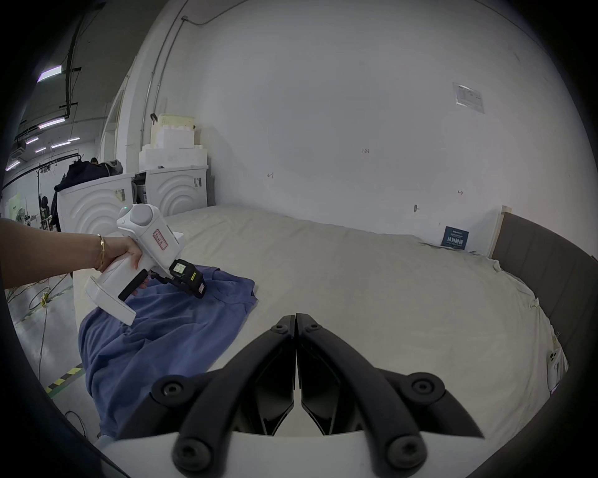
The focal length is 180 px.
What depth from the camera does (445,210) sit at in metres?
0.790

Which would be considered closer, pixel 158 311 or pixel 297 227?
pixel 158 311

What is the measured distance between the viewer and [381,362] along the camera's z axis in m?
0.239

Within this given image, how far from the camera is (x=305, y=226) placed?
943 mm

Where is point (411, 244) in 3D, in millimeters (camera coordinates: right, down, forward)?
(568, 25, 779)

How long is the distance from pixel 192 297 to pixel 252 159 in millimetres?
1157

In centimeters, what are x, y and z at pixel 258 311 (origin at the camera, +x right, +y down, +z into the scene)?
(-8.5, 15.2, 34.9)

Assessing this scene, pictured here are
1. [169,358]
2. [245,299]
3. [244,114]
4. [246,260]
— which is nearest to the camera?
[169,358]

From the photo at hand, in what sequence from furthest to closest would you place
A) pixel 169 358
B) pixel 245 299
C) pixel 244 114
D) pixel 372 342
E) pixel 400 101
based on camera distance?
pixel 244 114 → pixel 400 101 → pixel 245 299 → pixel 372 342 → pixel 169 358

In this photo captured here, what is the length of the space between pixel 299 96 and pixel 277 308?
4.074 feet

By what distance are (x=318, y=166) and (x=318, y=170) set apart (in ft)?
0.092

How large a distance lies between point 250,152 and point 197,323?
1.258 metres

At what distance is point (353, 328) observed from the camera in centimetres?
31.5

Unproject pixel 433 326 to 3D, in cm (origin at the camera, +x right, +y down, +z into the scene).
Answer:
(30.4, 19.7, 29.3)

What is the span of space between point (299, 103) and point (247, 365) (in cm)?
130.5

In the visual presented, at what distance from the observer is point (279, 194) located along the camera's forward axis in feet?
4.006

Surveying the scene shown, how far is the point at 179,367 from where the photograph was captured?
19.3cm

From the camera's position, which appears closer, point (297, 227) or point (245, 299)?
point (245, 299)

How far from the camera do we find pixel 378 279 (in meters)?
0.482

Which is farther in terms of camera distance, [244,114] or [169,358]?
[244,114]

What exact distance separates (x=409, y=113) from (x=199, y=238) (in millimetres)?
1268

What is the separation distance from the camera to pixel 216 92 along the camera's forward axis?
116.5 centimetres

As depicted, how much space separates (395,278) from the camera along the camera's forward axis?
48.3 centimetres
